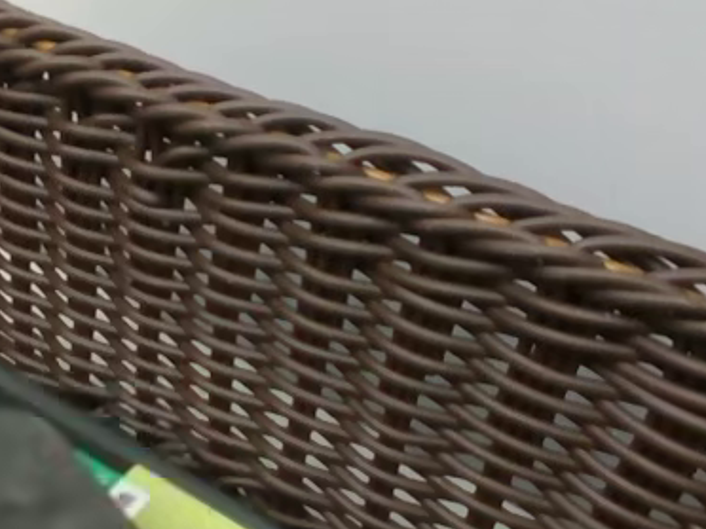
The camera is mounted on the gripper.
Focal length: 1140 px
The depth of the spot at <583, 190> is 303 millimetres.
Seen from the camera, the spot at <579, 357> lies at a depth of 206 millimetres.
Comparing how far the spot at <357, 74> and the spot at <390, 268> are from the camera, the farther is the spot at <357, 74>.
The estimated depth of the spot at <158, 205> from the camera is 231 millimetres.
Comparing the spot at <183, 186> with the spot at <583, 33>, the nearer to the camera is the spot at <183, 186>.
